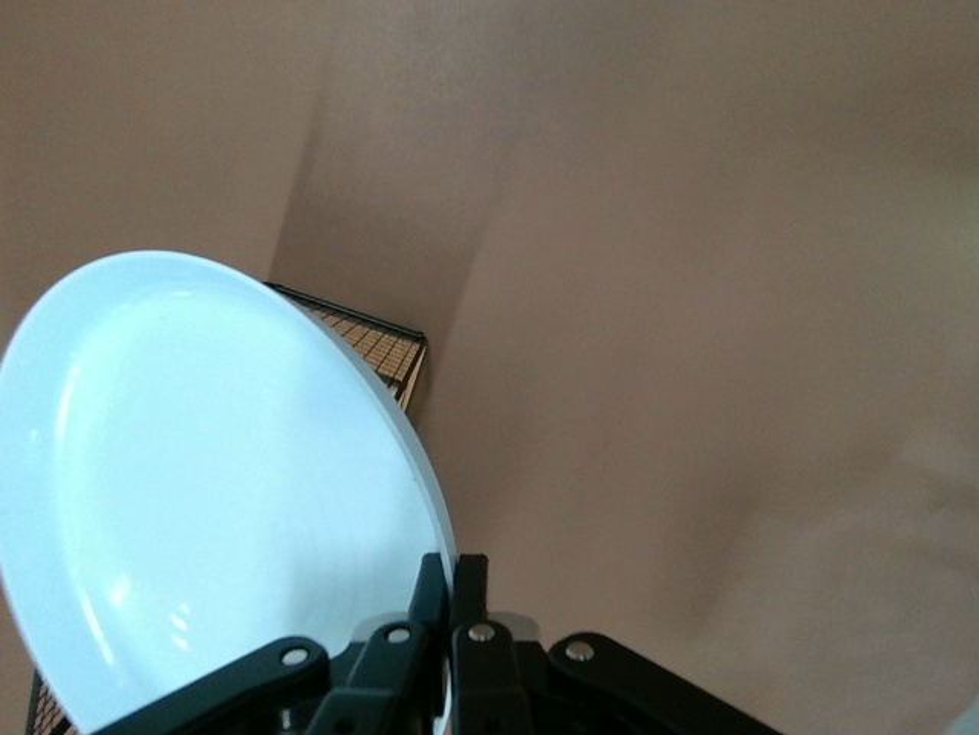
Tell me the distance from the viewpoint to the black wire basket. Approximately 20.6 inches.
